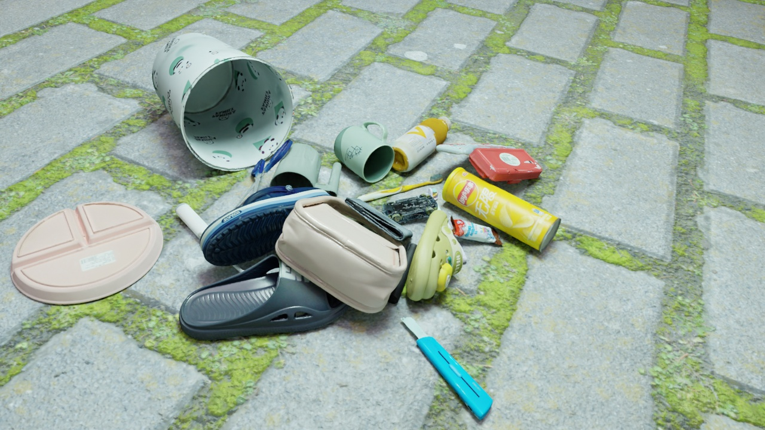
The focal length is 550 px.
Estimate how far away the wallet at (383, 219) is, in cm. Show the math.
Edges: (345, 198), (408, 239)
Physical span ≈ 12.8 cm
Span in pixels = sqrt((408 - 345)^2 + (239 - 198)^2) = 75 px
Depth = focal length * physical span / span in pixels = 550 * 12.8 / 75 = 93.9 cm
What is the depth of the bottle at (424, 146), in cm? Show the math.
Edges: (392, 167), (449, 120)
Physical span ≈ 15.8 cm
Span in pixels = sqrt((449 - 392)^2 + (167 - 120)^2) = 74 px
Depth = focal length * physical span / span in pixels = 550 * 15.8 / 74 = 117.4 cm
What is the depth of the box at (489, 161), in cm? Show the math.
Edges: (437, 150), (537, 163)
Physical span ≈ 20.4 cm
Span in pixels = sqrt((537 - 437)^2 + (163 - 150)^2) = 101 px
Depth = focal length * physical span / span in pixels = 550 * 20.4 / 101 = 111.1 cm
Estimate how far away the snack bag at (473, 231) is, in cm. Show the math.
Edges: (453, 228), (500, 240)
Physical span ≈ 8.9 cm
Span in pixels = sqrt((500 - 453)^2 + (240 - 228)^2) = 49 px
Depth = focal length * physical span / span in pixels = 550 * 8.9 / 49 = 99.9 cm
